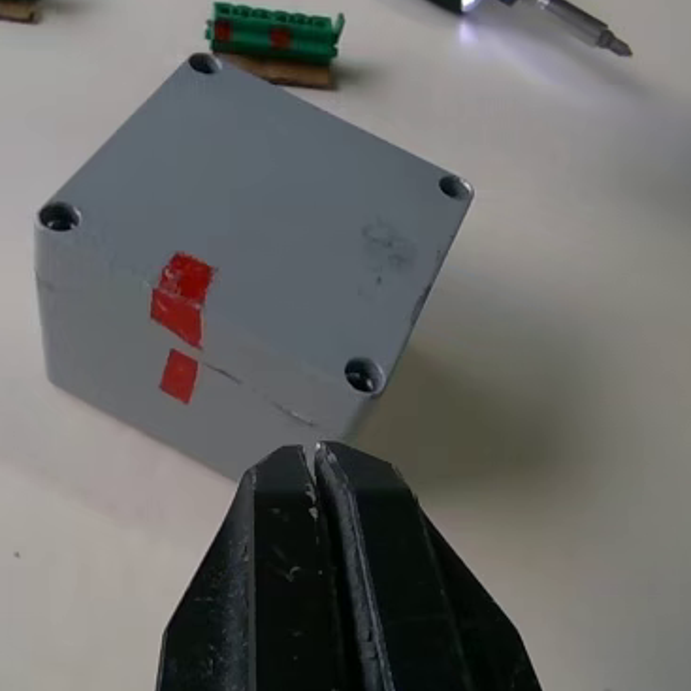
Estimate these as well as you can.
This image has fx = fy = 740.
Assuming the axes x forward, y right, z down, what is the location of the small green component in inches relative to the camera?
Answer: (10.1, 0.0, -5.3)
